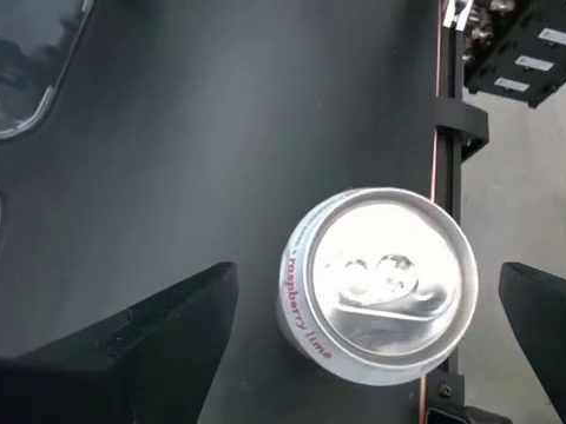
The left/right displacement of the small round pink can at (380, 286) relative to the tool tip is 0.3 cm to the right.
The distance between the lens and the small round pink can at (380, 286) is 11.4 cm.
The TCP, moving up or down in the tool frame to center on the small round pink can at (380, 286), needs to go 0.3 cm down.
